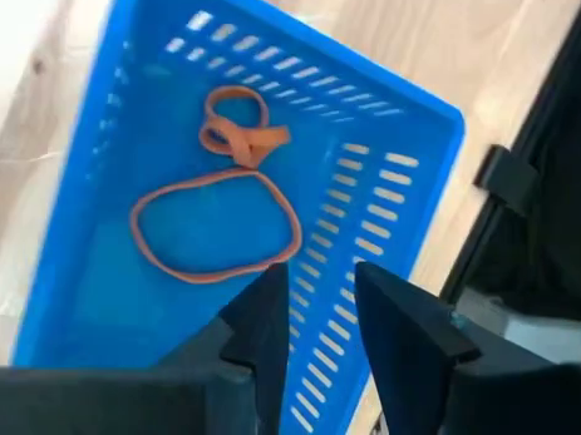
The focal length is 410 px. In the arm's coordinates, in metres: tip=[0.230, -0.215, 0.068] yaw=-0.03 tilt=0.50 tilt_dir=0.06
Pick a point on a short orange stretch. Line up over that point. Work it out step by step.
Short orange stretch: pixel (249, 144)
Where the gripper would land: (228, 216)
Offset right in the image ≈ 0.007 m
Offset up in the image ≈ 0.029 m
Image right, in the arm's axes = (cos(yaw), sin(yaw)) = (cos(-0.03), sin(-0.03)) = (1.000, -0.030)
Image up, in the arm's axes = (-sin(yaw), cos(yaw)) = (0.030, 1.000)
Move = offset right × image right + offset up × image up = 0.007 × (1.000, -0.030) + 0.029 × (0.030, 1.000) = (0.008, 0.029) m
Target = tip + move = (0.230, -0.215) + (0.008, 0.029) = (0.238, -0.186) m
Length of the move = √(0.008² + 0.029²) = 0.030 m
Lined up already (within 0.02 m)? 0.030 ≥ 0.02, so no
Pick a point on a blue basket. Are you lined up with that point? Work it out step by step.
Blue basket: pixel (196, 39)
Where the gripper would land: (228, 216)
Offset right in the image ≈ -0.017 m
Offset up in the image ≈ 0.064 m
Image right, in the arm's axes = (cos(yaw), sin(yaw)) = (cos(-0.03), sin(-0.03)) = (1.000, -0.030)
Image up, in the arm's axes = (-sin(yaw), cos(yaw)) = (0.030, 1.000)
Move = offset right × image right + offset up × image up = -0.017 × (1.000, -0.030) + 0.064 × (0.030, 1.000) = (-0.015, 0.065) m
Target = tip + move = (0.230, -0.215) + (-0.015, 0.065) = (0.215, -0.150) m
Length of the move = √((-0.015)² + 0.065²) = 0.067 m
Lined up (within 0.02 m)? 0.067 ≥ 0.02, so no
